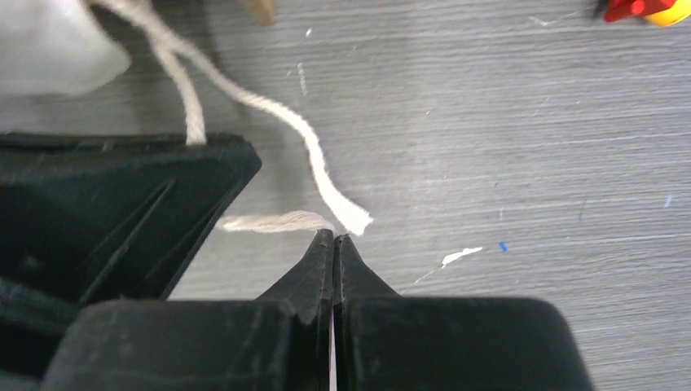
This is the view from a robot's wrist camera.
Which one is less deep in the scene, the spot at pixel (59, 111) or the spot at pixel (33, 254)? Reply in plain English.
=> Of the spot at pixel (59, 111) and the spot at pixel (33, 254), the shallower in depth is the spot at pixel (33, 254).
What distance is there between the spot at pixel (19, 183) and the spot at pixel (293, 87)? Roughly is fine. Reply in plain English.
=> The distance separating the spot at pixel (19, 183) and the spot at pixel (293, 87) is roughly 13 centimetres.
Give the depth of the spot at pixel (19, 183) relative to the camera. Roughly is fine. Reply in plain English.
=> In this image, the depth of the spot at pixel (19, 183) is roughly 10 centimetres.
